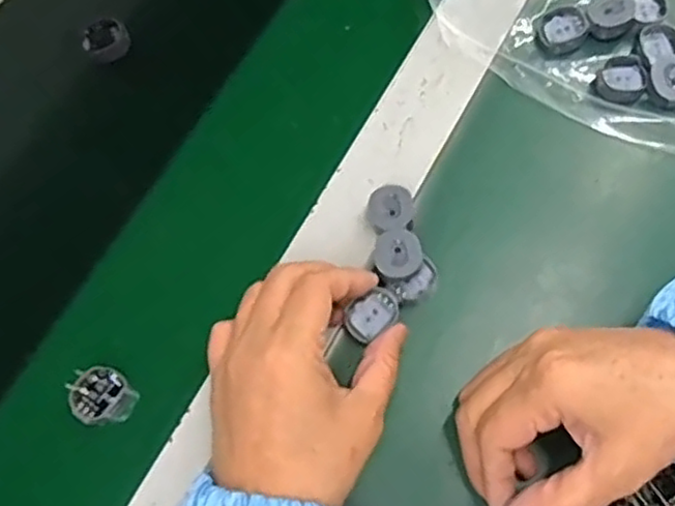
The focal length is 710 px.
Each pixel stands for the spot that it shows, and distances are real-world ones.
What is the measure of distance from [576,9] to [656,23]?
0.05 m

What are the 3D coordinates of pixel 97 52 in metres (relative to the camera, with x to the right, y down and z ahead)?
(-0.152, -0.129, 0.462)

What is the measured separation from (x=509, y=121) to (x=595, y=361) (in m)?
0.17

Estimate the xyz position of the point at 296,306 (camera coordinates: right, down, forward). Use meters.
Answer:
(-0.018, 0.025, 0.328)

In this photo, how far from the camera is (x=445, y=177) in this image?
0.41 metres

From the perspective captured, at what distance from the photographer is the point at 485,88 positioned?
41.9 centimetres

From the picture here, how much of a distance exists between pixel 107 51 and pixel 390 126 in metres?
0.19

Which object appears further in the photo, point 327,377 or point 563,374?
point 327,377

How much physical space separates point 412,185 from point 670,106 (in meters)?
0.16

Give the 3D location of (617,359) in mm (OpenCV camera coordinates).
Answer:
(119, 45, 292)

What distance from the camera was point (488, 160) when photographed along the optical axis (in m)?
0.41

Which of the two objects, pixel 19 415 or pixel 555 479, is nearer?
pixel 555 479

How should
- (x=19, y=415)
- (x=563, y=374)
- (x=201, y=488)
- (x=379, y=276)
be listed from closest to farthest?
(x=563, y=374)
(x=201, y=488)
(x=379, y=276)
(x=19, y=415)

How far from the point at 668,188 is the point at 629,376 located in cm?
16.2

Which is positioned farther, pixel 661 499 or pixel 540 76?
pixel 540 76

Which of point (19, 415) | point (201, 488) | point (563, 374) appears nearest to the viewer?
point (563, 374)

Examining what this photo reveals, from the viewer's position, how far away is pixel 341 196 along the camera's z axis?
1.350 ft

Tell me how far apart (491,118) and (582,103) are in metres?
0.06

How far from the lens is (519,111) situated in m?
0.41

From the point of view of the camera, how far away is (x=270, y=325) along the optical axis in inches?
12.99

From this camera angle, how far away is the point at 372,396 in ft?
1.10

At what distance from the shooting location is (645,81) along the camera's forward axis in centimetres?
40.5

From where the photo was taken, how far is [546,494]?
306 millimetres
